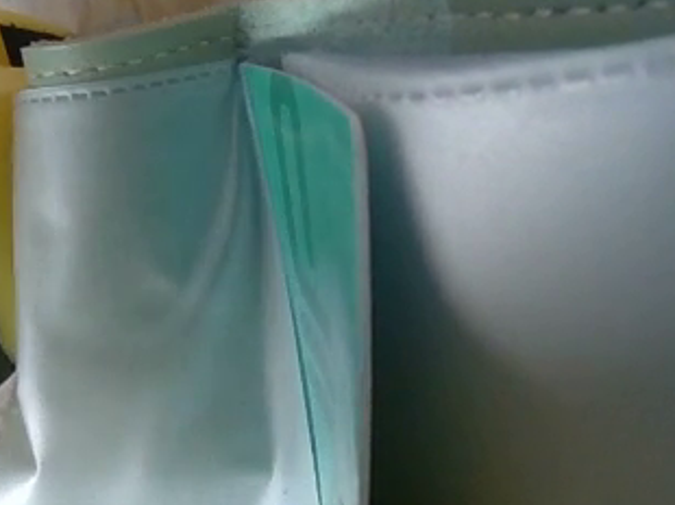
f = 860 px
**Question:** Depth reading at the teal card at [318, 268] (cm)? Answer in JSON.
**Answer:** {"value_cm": 8.6}

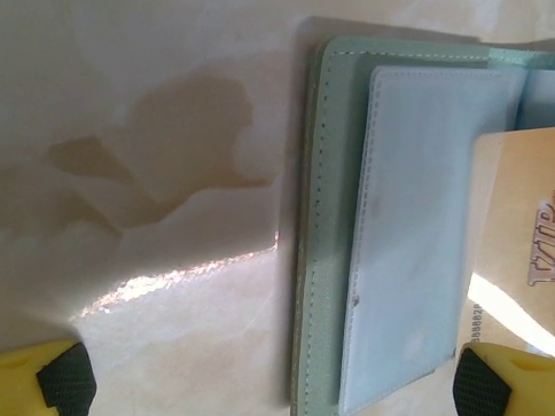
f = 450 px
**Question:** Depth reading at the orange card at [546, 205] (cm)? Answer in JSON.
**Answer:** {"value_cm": 13.6}

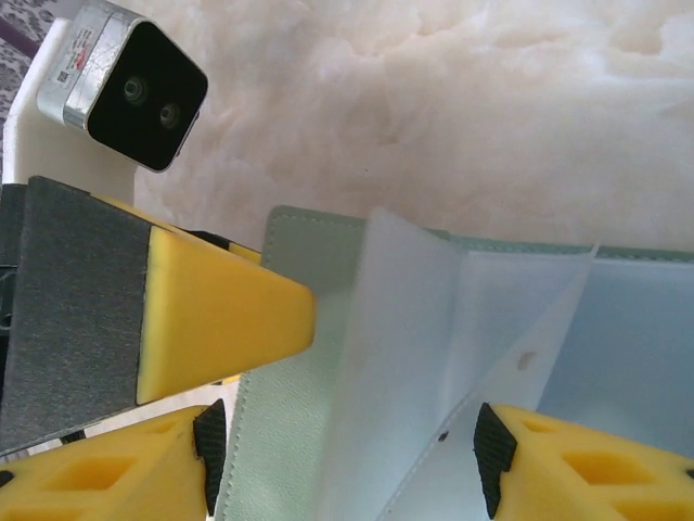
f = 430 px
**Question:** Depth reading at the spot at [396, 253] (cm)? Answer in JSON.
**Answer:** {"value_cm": 11.3}

